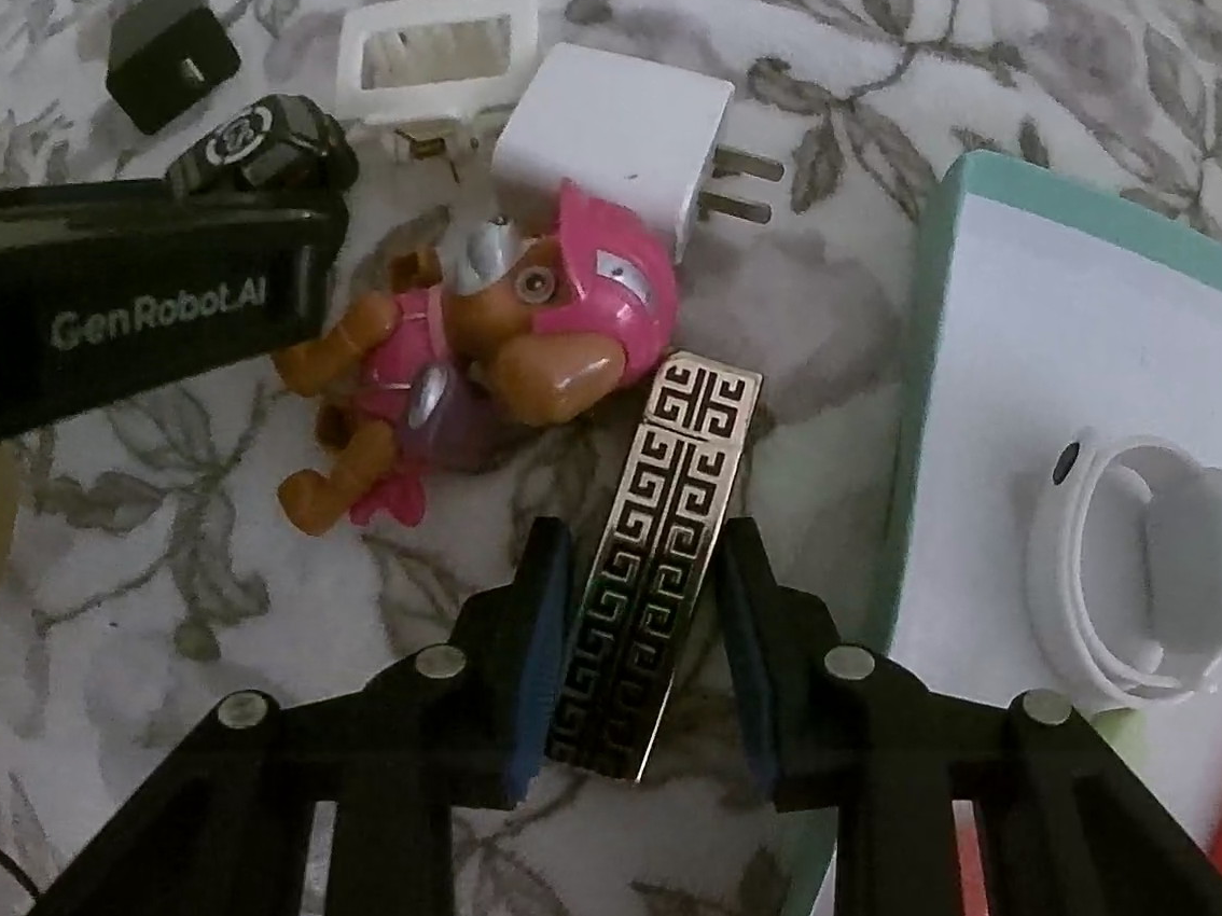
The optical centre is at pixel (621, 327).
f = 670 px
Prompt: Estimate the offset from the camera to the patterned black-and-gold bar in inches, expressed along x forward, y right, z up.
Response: 4.4, 0.2, -1.0

